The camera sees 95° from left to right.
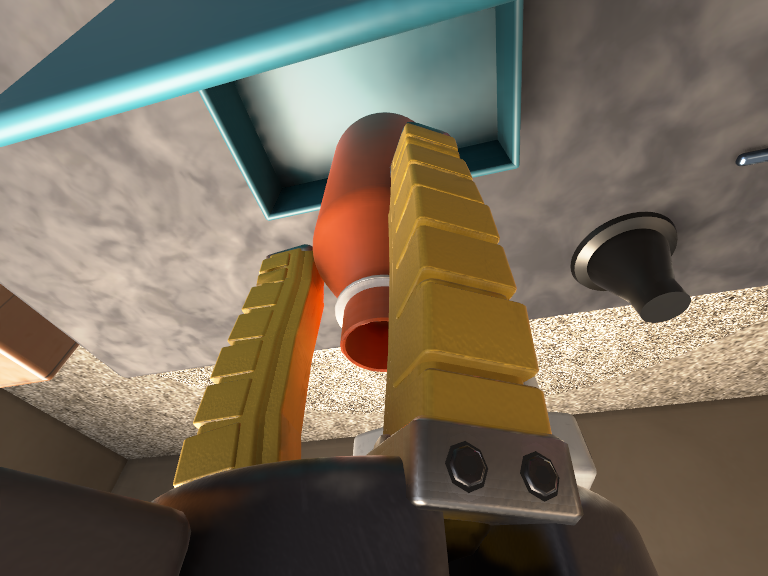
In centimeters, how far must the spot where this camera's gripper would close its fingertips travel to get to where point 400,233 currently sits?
6.5

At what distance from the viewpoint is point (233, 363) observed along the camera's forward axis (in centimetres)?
10.3

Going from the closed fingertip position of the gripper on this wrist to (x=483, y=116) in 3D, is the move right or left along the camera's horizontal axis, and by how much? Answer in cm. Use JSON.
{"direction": "right", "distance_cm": 6.9}

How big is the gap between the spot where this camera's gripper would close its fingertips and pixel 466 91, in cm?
16.2

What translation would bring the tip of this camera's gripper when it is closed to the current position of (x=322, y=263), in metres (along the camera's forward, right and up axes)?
(-0.013, -0.023, -0.006)

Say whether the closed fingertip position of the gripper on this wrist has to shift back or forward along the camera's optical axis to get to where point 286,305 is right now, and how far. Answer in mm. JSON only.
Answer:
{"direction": "back", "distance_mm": 23}

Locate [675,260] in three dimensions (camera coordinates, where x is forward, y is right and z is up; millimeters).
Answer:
(343, 283, 27)

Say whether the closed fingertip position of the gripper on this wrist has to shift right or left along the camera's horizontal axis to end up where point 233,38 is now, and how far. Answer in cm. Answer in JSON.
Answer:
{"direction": "left", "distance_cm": 3.5}

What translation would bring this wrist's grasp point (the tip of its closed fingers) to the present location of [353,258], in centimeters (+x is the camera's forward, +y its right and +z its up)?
(-2.7, -1.0, -0.5)

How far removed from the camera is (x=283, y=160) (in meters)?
0.27

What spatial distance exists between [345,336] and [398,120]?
0.387 feet

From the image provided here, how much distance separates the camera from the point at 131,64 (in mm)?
88

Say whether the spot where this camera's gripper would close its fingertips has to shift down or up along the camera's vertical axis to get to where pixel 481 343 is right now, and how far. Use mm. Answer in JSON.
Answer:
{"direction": "down", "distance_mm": 22}

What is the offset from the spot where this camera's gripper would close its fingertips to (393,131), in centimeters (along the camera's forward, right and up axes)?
(1.7, 0.4, 5.5)

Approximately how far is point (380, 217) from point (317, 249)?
0.03 m

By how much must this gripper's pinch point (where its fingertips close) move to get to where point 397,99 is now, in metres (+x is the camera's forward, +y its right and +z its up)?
(0.101, 0.009, 0.114)

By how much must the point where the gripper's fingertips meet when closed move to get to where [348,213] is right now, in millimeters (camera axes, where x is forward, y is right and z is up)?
(-23, -12, 10)

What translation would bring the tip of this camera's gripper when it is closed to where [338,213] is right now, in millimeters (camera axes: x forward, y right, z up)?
(-21, -16, 10)

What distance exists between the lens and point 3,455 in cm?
195.2
